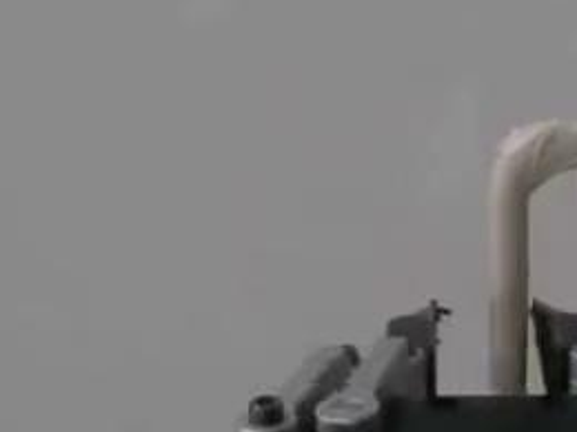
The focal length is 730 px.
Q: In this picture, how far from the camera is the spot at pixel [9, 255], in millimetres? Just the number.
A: 548
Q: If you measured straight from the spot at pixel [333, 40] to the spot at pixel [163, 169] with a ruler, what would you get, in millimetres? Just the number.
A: 159
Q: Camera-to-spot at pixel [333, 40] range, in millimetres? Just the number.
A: 562
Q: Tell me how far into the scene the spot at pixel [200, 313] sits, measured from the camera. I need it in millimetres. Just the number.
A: 541
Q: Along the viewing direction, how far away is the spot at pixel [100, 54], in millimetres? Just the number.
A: 574
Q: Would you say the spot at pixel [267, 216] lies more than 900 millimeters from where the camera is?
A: No.
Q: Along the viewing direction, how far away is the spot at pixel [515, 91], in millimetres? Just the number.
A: 537
